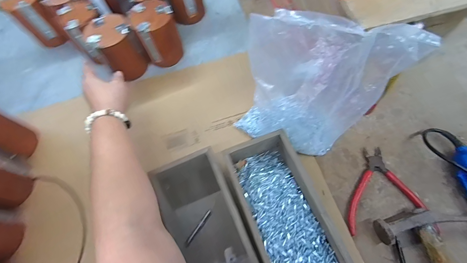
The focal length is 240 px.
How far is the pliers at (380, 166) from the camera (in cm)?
39.1
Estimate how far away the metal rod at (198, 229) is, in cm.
37.0
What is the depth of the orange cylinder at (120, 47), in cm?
46.6
